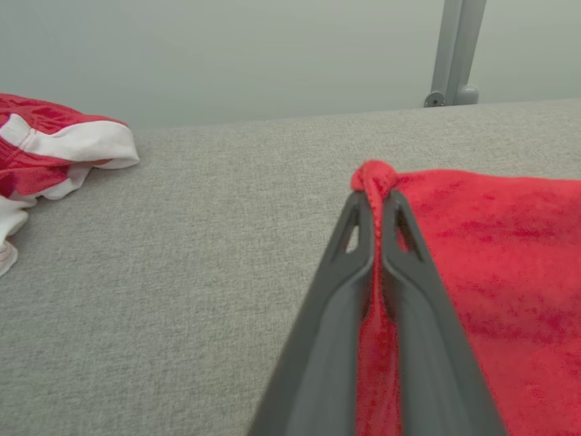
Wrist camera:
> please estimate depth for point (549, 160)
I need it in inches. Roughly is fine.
In this image, the depth of point (549, 160) is roughly 11 inches.
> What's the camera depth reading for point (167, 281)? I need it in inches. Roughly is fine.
The distance from the camera to point (167, 281) is 9 inches.
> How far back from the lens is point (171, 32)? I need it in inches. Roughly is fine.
From the viewpoint of this photo, point (171, 32) is 22 inches away.
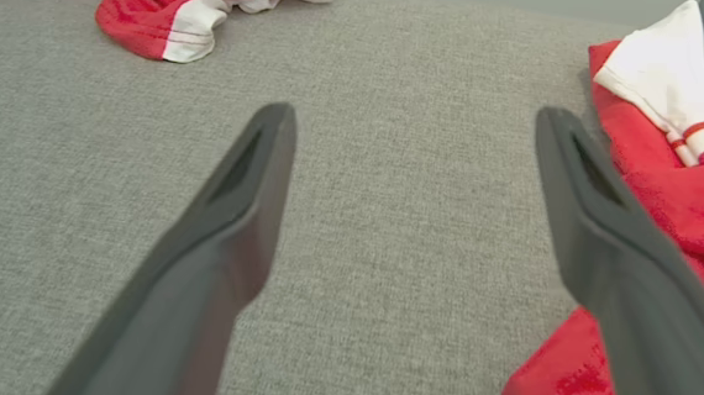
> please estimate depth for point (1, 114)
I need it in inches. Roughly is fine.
In this image, the depth of point (1, 114) is roughly 11 inches.
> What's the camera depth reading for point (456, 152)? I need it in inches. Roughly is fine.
The distance from the camera to point (456, 152) is 11 inches.
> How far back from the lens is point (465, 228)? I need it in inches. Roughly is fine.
From the viewpoint of this photo, point (465, 228) is 10 inches away.
